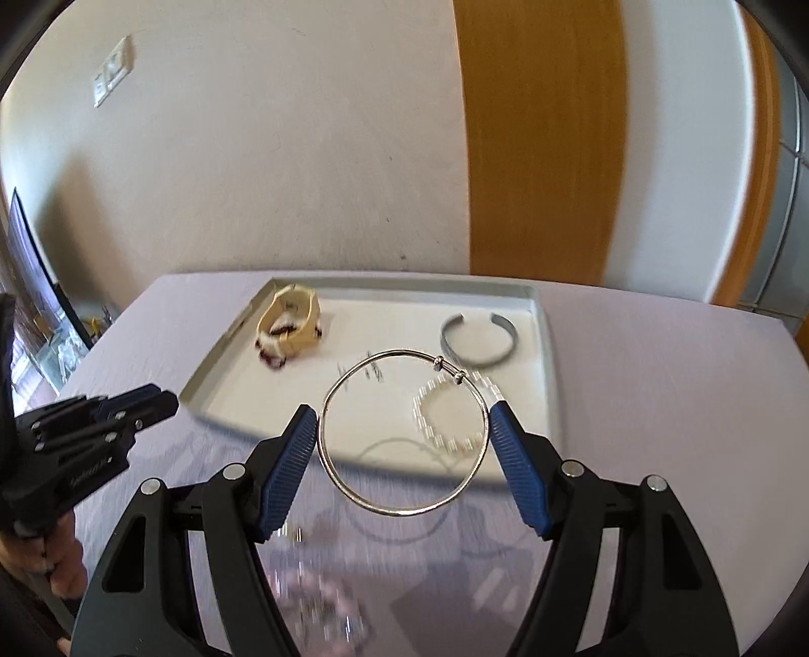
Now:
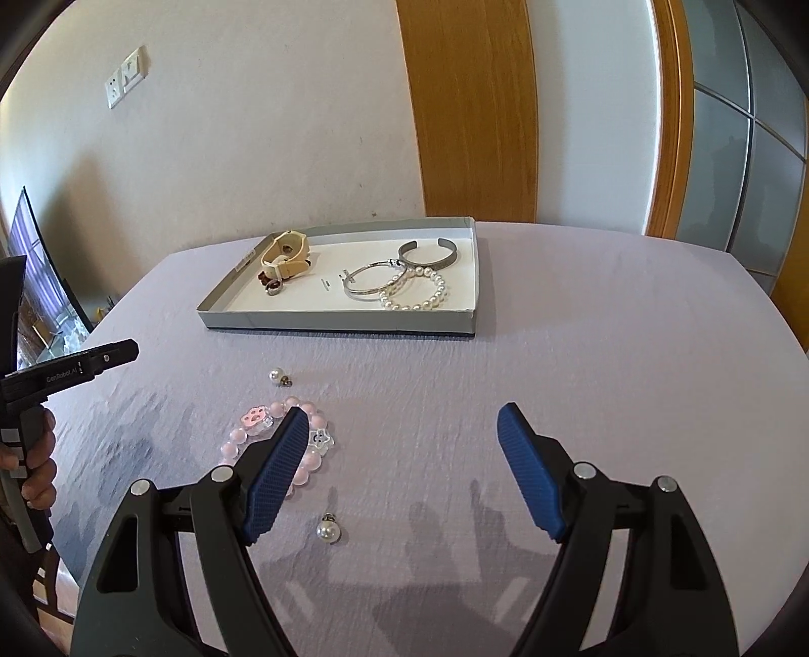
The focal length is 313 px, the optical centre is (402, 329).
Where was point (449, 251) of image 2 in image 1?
[506, 337]
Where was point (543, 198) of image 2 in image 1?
[616, 254]
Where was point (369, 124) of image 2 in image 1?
[402, 138]
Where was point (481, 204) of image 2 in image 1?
[542, 254]
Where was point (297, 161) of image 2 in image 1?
[305, 180]
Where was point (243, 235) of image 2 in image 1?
[241, 265]
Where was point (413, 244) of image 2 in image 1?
[459, 319]
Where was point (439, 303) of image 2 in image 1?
hidden
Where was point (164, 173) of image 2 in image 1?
[151, 183]
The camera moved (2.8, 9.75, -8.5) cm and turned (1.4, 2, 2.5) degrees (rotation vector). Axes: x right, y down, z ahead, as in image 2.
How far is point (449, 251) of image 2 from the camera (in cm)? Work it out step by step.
Match in image 1: (506, 337)
Lens distortion: small
Corrected for the turn = (506, 337) rotated by (-1.4, -2, -2.5) degrees = (494, 340)
Parallax in y = 340 - 251 = 89 px
Pixels from centre = 340 - 329 = 11 px
Depth = (focal length * move down - pixels from centre * move ahead) / parallax = (313 * 9.75 - 11 * (-8.5)) / 89 = (3051.75 - (-93.5)) / 89 = 3145.25 / 89 = 35.3 cm
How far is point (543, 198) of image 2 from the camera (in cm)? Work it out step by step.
Match in image 1: (616, 254)
Lens distortion: too large to triangulate
Depth ≈ 38.6 cm
